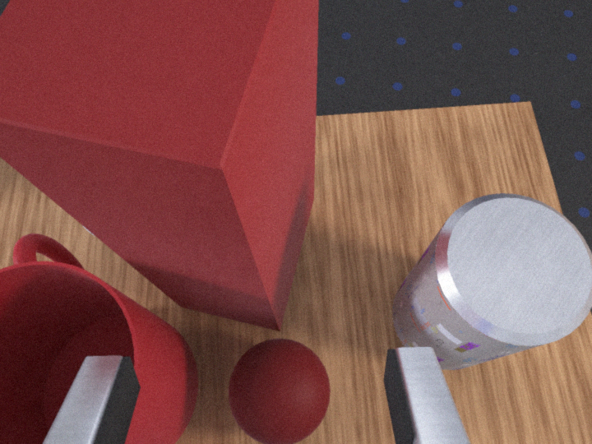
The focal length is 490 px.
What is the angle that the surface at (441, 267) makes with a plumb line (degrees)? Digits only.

45

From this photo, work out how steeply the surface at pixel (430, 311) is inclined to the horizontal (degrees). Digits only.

90

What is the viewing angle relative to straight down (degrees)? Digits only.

22

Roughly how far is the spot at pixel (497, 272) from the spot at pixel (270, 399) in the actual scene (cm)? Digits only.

12.6

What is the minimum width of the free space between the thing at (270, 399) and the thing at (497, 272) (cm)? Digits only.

5.1

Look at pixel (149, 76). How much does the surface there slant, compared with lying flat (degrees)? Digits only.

0

